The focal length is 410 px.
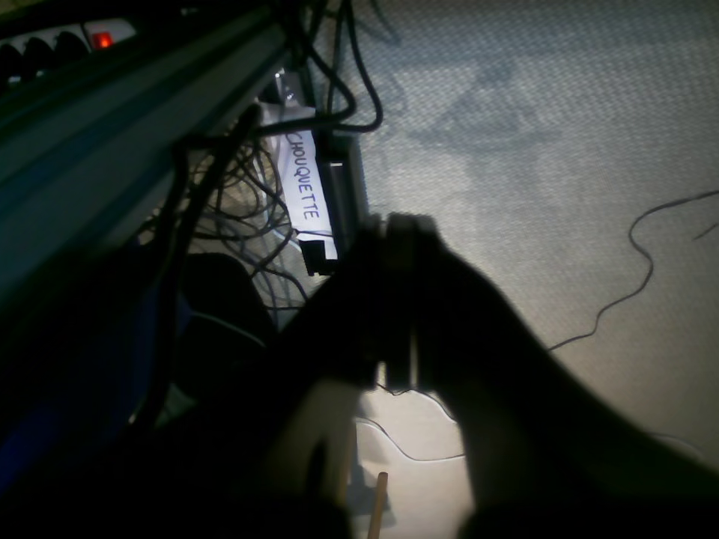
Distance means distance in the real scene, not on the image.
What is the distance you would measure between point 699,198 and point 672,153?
0.101 metres

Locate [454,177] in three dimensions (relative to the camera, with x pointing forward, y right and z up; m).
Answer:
(0.625, 0.149, 0.144)

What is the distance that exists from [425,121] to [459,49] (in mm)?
102

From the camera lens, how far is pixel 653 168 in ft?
1.900

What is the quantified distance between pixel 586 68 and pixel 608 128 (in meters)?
0.094

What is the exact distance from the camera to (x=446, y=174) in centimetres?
62.5

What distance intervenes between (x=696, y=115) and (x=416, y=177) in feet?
1.336

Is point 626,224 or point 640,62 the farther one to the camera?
point 626,224

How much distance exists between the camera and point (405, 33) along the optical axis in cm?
52.4

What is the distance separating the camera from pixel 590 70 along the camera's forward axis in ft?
1.692

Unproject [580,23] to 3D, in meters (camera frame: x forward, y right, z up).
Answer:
(0.488, 0.278, 0.311)

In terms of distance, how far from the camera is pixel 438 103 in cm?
56.6

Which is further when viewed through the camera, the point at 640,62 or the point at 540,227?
the point at 540,227

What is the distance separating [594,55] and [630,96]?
0.081 meters

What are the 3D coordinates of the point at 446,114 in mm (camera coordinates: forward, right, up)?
(574, 126, 220)

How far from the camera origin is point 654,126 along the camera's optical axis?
1.786 feet

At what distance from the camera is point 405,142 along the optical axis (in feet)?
1.984

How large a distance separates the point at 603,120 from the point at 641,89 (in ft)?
0.192

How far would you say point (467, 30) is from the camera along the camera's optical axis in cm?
51.1

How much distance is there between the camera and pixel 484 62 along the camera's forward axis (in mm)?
528
